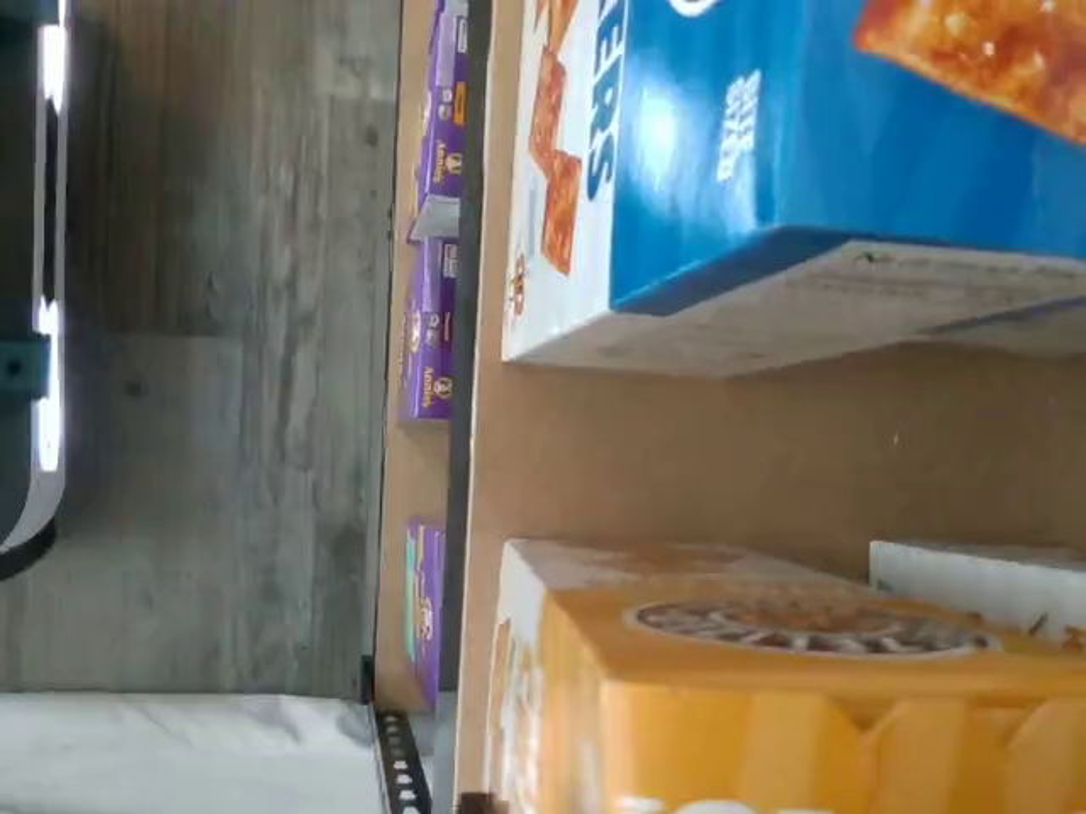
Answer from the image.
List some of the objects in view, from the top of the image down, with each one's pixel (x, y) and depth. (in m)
1. purple box: [440, 165], 0.784 m
2. blue cracker box: [705, 187], 0.148 m
3. purple box: [426, 392], 0.778 m
4. purple box: [425, 548], 0.831 m
5. white box: [1041, 592], 0.260 m
6. white cloth: [61, 753], 0.926 m

